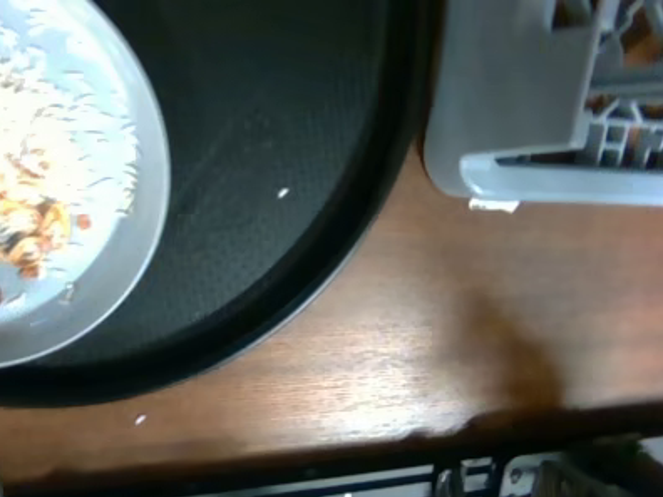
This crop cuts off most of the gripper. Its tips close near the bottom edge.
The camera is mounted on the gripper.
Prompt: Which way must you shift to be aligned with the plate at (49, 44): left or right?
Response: left

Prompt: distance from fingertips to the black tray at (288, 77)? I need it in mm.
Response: 234

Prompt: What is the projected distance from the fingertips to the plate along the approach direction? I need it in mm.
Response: 191

